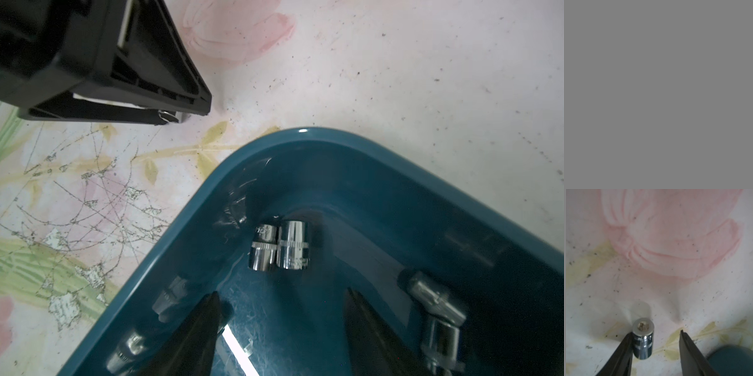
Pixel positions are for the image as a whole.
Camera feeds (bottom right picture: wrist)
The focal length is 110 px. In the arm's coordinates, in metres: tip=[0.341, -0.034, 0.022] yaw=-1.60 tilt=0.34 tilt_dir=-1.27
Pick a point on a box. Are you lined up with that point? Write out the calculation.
Box: pixel (736, 360)
Going straight down, the gripper lands at: (654, 331)
Offset right in the picture: about 0.099 m
Offset up in the picture: about -0.053 m
Picture right, in the arm's axes = (cos(yaw), sin(yaw)) = (cos(-1.60), sin(-1.60)) = (-0.029, -1.000)
Picture up, in the arm's axes = (-sin(yaw), cos(yaw)) = (1.000, -0.029)
Move = offset right * picture right + offset up * picture up = 0.099 * (-0.029, -1.000) + (-0.053) * (1.000, -0.029) = (-0.056, -0.097) m
New position = tip + move = (0.341, -0.034) + (-0.056, -0.097) = (0.285, -0.131) m
Distance to move = sqrt((-0.056)^2 + (-0.097)^2) = 0.112 m
Lined up (within 0.02 m)? 0.112 >= 0.02, so no
